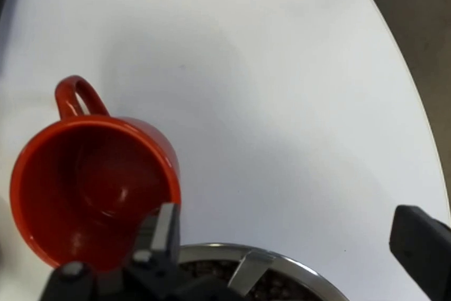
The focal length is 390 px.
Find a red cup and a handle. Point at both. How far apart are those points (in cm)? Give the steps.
Red cup: pixel (94, 189), depth ≈ 28.7 cm
Handle: pixel (249, 273), depth ≈ 28.2 cm
Offset in the image plane ≈ 12.9 cm
Depth offset = 28.7 - 28.2 = 0.5 cm
Total distance = sqrt(offset in the image plane^2 + depth offset^2) = sqrt(12.9^2 + 0.5^2) = 12.9 cm
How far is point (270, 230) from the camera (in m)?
0.296
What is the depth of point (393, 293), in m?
0.304
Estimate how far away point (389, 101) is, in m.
0.276
